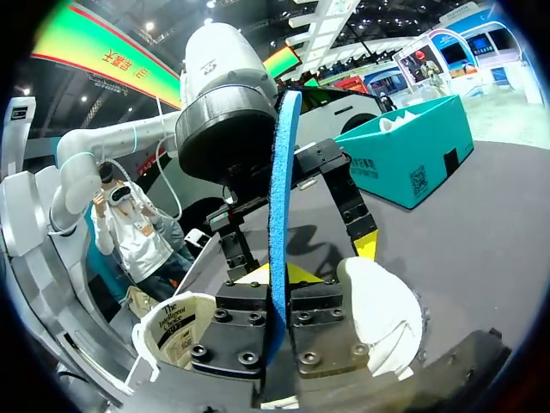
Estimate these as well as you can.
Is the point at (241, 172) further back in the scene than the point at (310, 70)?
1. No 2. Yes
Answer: 1. No
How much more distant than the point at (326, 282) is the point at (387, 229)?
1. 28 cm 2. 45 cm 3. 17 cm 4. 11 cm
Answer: 3. 17 cm
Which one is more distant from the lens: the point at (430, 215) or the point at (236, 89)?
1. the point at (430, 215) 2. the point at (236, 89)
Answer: 1. the point at (430, 215)
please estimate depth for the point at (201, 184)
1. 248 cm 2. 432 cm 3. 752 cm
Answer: 1. 248 cm
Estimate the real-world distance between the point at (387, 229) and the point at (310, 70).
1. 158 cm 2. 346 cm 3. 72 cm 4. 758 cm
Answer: 4. 758 cm
